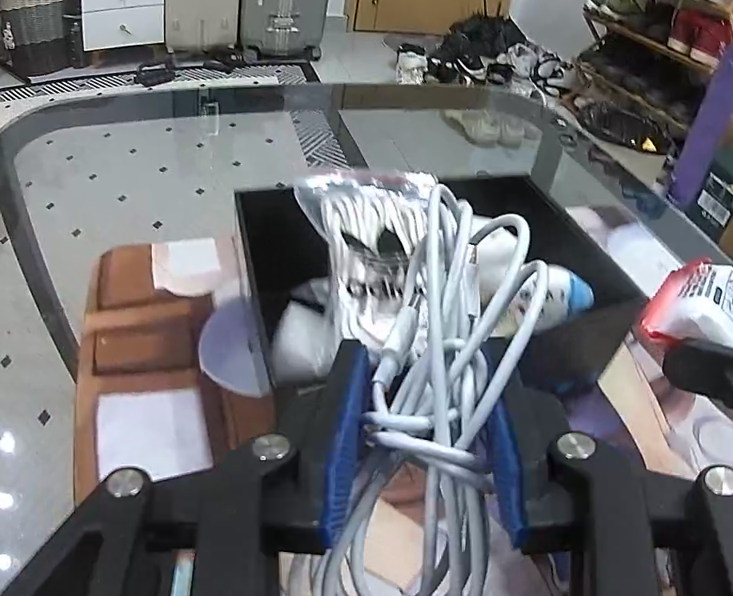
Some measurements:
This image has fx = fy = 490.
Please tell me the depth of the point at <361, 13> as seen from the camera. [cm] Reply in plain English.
Along the camera's viewing axis, the point at <361, 13> is 217.9 cm out.
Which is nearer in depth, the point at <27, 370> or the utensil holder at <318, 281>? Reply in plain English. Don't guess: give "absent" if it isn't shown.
absent
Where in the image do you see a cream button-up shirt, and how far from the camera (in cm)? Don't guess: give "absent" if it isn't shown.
absent
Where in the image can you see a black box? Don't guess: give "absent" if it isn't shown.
<597, 343>
